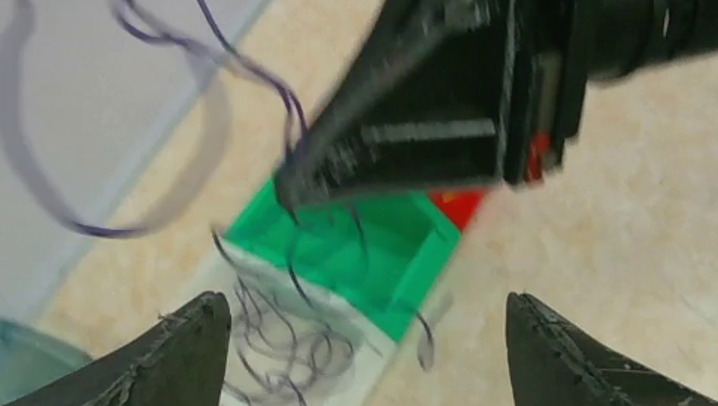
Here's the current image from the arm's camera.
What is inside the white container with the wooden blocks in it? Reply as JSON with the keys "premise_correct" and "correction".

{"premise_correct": false, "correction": "The white container holds thin, tangled strands that look like wires or cords, not wooden blocks."}

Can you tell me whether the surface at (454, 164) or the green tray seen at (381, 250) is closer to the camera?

The surface at (454, 164)

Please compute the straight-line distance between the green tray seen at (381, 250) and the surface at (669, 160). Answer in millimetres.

About 294 millimetres

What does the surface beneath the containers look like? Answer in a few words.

Beige, mottled surface

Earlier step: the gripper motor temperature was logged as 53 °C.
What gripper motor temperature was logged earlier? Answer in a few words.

53 °C

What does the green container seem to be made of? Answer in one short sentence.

It seems to be made of plastic.

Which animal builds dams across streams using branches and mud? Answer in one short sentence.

Beavers build dams from branches and mud.

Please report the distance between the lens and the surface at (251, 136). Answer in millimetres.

About 769 millimetres

